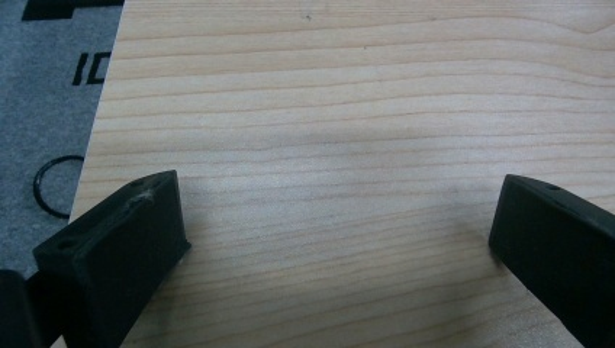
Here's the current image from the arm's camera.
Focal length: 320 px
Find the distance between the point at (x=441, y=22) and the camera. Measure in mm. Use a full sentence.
The distance between the lens and the point at (x=441, y=22) is 136 mm.
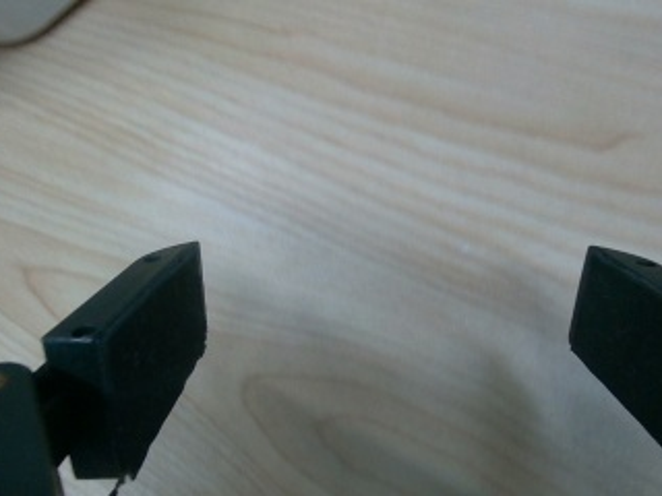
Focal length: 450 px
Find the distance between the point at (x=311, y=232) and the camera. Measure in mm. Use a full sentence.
The distance between the lens and the point at (x=311, y=232) is 136 mm.
